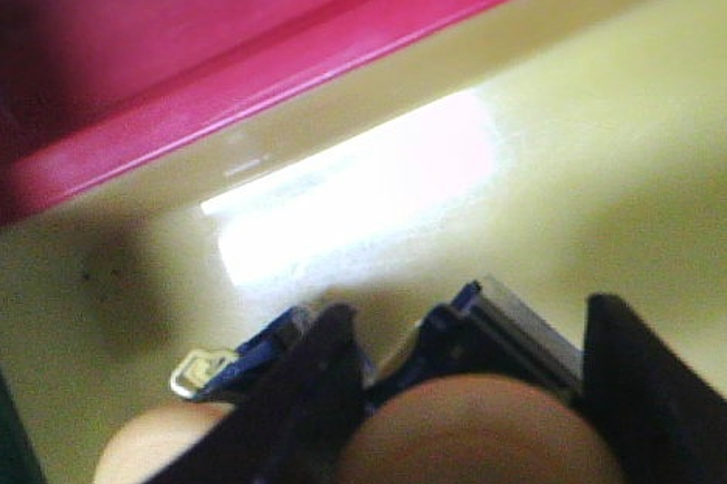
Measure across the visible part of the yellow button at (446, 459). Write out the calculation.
Actual span ≈ 3.3 cm
Edge pixels: (340, 459), (615, 459)
Apparent span = 615 - 340 = 275 px
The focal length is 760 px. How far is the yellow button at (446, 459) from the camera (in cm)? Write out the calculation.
Distance = focal length × actual span / apparent span = 760 × 3.3 / 275 = 9.1 cm
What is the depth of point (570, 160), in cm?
20.8
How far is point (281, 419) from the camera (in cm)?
8.2
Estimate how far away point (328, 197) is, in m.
0.22
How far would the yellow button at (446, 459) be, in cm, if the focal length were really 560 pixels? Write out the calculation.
Distance = focal length × actual span / apparent span = 560 × 3.3 / 275 = 6.7 cm
